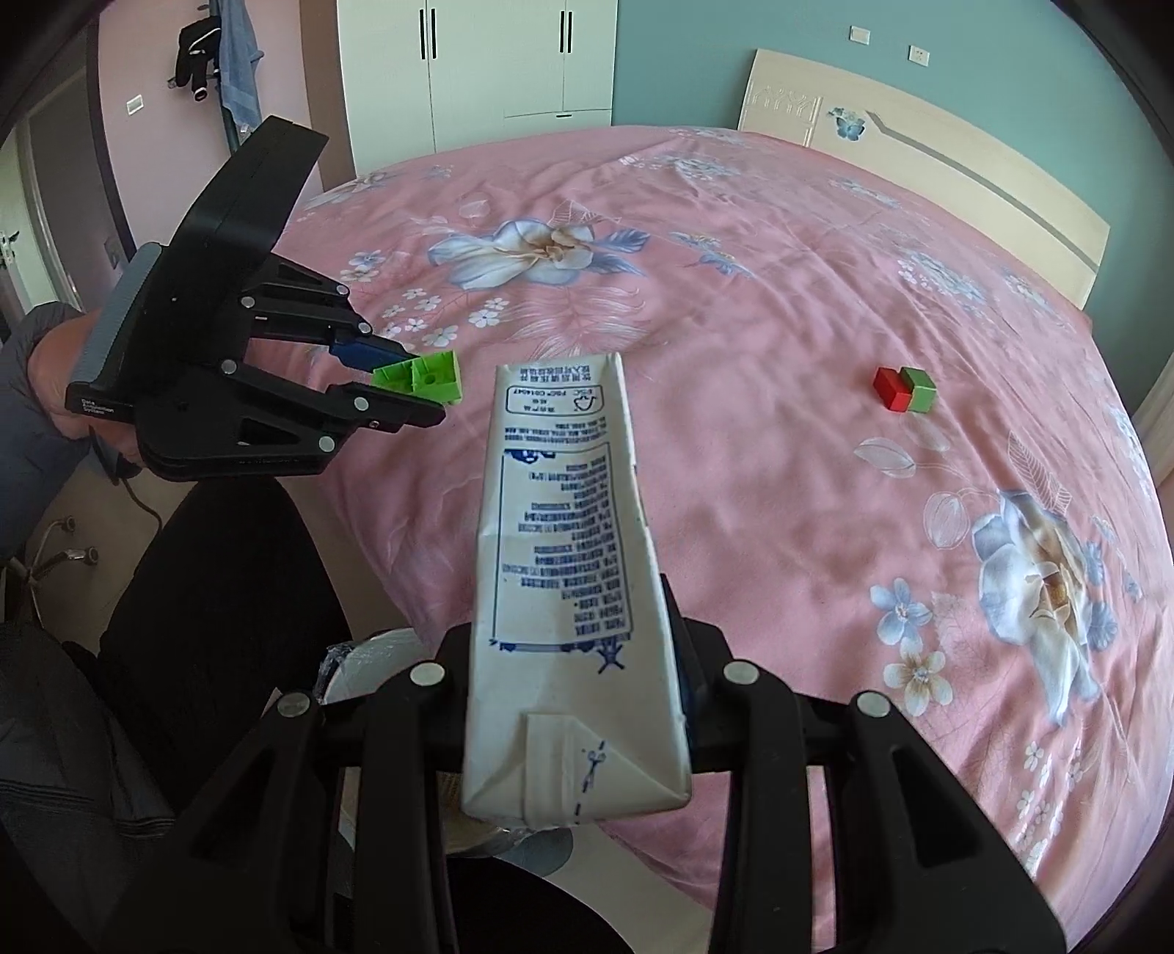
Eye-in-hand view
In reality, the white milk carton is 3.6 cm wide.
From where the picture was taken, the block is about 20.7 cm away.
